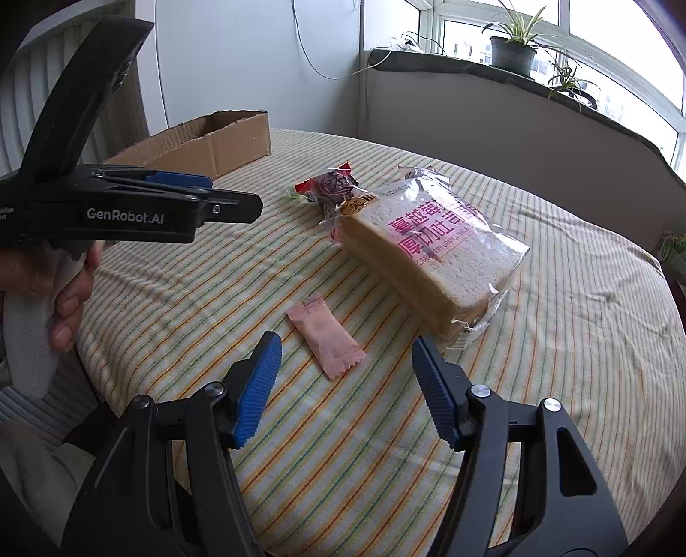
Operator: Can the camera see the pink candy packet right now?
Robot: Yes.
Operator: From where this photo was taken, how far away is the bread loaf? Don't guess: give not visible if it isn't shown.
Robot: 0.139m.
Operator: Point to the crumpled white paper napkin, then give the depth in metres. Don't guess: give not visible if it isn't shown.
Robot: not visible
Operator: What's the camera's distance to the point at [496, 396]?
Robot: 0.068m.
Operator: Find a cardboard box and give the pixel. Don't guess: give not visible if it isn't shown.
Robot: [222, 145]
